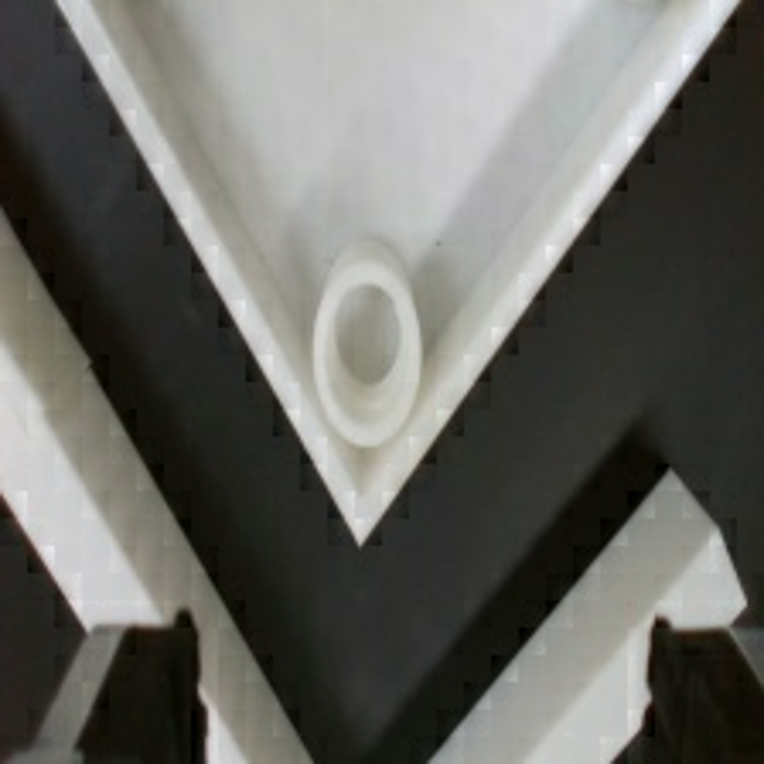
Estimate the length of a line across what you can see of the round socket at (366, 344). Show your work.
True size ~ 3.2 cm
Endpoints: (312, 344), (421, 344)
Size in the image = 421 - 312 = 109 px
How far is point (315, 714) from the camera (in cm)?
20.9
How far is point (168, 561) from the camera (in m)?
0.181
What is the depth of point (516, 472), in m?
0.197
